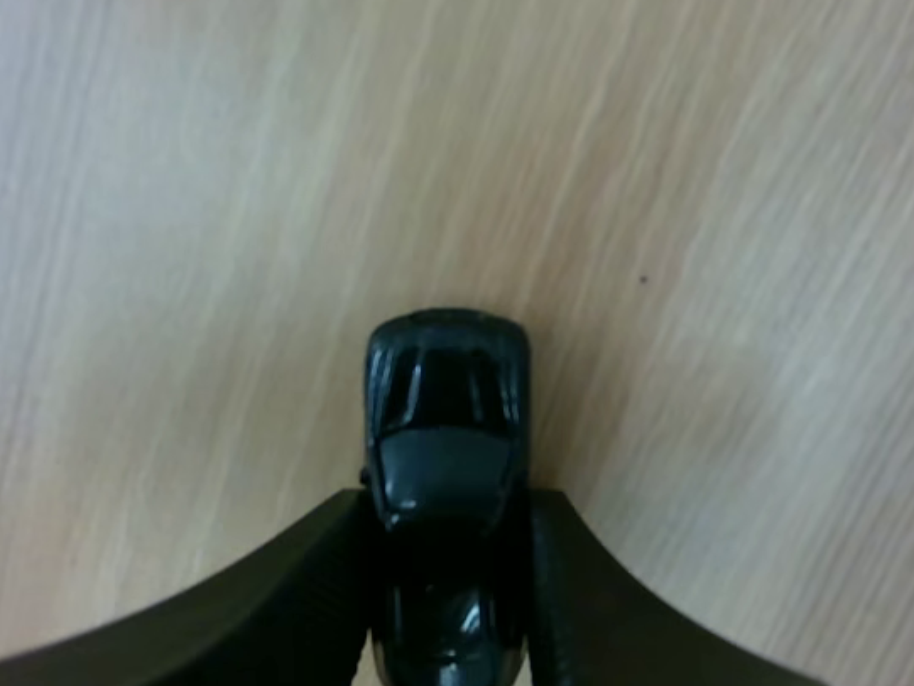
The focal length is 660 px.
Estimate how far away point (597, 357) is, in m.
0.120
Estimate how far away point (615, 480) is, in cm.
12.4
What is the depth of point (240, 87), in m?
0.112
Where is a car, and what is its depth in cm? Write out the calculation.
Position in the image: (446, 387)
Opposite edges: (375, 511), (527, 511)
Span in the image = 527 - 375 = 152 px
Real span: about 2.4 cm
Distance from the camera = focal length * real span / span in the image = 660 * 2.4 / 152 = 10.4 cm
